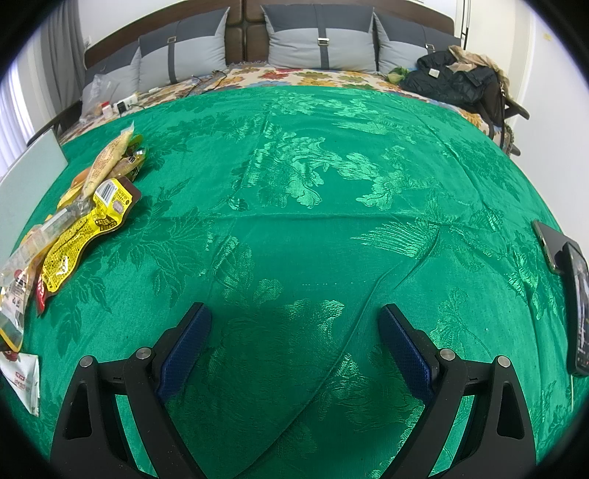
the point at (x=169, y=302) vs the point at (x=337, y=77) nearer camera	The point at (x=169, y=302)
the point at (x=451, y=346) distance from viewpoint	99 millimetres
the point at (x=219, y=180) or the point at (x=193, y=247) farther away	The point at (x=219, y=180)
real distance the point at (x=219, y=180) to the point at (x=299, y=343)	152 millimetres
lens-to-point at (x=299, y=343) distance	109 millimetres
